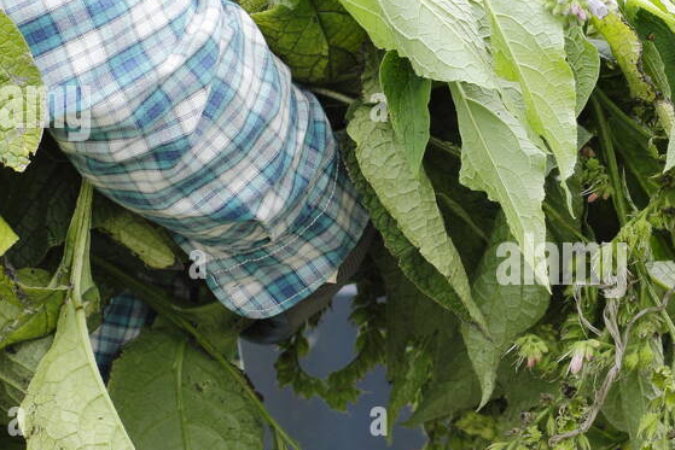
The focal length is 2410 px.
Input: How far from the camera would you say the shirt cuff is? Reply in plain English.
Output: Estimated at 1.40 metres.
